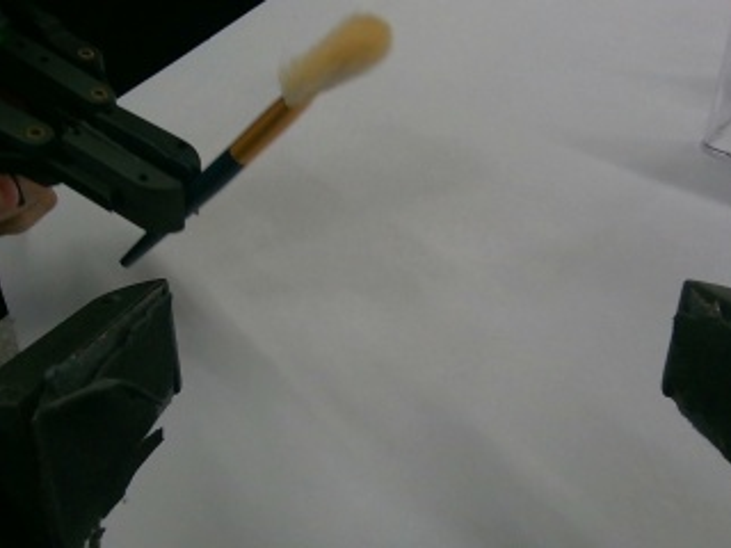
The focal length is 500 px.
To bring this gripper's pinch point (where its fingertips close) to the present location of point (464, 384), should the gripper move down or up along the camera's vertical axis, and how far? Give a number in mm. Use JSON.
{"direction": "down", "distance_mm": 36}

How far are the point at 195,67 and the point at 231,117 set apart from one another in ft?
0.367

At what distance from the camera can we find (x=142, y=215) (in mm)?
161

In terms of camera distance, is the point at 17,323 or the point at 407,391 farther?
the point at 17,323

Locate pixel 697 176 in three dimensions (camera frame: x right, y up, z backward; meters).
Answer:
(0.145, 0.042, -0.214)

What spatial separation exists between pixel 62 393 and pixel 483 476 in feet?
0.476

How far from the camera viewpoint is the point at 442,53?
1.100 feet

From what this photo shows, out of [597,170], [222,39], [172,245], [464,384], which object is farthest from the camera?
[222,39]

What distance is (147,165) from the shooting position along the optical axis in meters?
0.158

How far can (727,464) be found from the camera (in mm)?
150

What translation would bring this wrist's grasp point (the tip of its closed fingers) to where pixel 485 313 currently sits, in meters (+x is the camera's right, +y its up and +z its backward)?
(0.040, -0.010, -0.095)

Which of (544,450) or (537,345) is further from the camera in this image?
(537,345)

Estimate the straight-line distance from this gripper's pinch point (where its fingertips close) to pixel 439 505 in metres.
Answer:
0.094

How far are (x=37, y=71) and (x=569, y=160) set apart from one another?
22.5 cm

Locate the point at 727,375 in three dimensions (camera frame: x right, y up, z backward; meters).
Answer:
(0.054, -0.015, -0.073)

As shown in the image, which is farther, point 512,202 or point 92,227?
point 92,227

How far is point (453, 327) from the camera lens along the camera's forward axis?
0.208 m

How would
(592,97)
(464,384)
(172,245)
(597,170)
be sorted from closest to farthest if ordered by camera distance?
1. (464,384)
2. (597,170)
3. (592,97)
4. (172,245)

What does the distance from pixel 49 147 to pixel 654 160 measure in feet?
0.798

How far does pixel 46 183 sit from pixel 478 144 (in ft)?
0.661

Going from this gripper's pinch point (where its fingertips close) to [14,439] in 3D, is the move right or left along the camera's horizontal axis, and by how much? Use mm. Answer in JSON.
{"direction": "left", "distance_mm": 50}

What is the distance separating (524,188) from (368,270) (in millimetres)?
86

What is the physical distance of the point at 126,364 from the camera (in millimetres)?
73

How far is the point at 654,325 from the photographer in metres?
0.182

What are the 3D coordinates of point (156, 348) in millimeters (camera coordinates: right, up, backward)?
(-34, -12, -81)

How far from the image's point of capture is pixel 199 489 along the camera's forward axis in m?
0.201

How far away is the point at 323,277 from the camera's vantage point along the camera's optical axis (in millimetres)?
248
